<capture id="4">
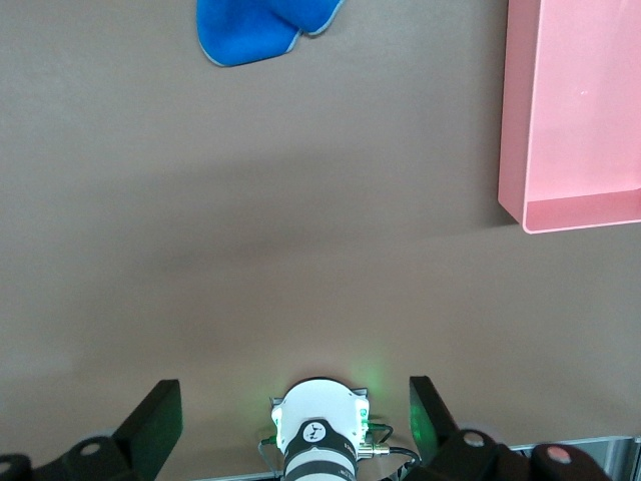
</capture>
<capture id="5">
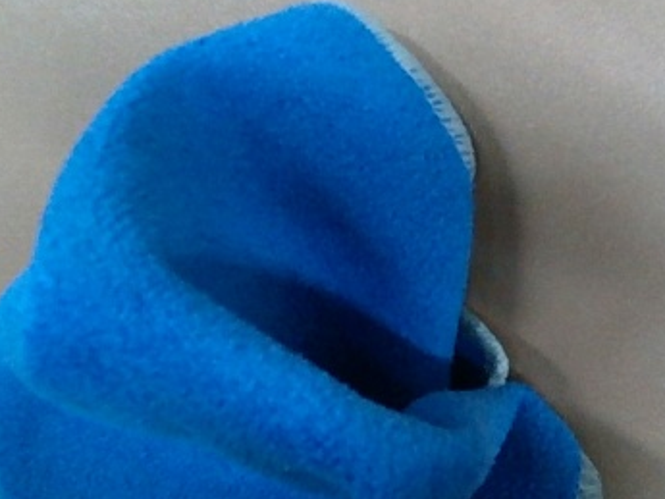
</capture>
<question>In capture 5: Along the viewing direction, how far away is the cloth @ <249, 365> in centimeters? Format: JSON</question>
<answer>{"answer_cm": 11.8}</answer>
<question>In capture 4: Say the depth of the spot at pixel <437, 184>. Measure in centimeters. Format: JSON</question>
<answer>{"answer_cm": 58.8}</answer>
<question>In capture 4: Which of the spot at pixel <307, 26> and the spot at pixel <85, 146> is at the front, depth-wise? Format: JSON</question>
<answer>{"answer": "spot at pixel <307, 26>"}</answer>
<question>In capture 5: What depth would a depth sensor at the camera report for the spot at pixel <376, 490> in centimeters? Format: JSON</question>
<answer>{"answer_cm": 11.4}</answer>
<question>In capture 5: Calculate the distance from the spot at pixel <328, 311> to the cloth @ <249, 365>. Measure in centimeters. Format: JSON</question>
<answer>{"answer_cm": 3.7}</answer>
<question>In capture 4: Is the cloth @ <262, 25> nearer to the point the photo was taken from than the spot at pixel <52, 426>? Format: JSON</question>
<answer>{"answer": true}</answer>
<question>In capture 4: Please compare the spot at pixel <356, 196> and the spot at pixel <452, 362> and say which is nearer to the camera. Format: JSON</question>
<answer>{"answer": "spot at pixel <356, 196>"}</answer>
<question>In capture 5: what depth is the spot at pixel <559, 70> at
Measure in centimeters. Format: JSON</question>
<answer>{"answer_cm": 15.8}</answer>
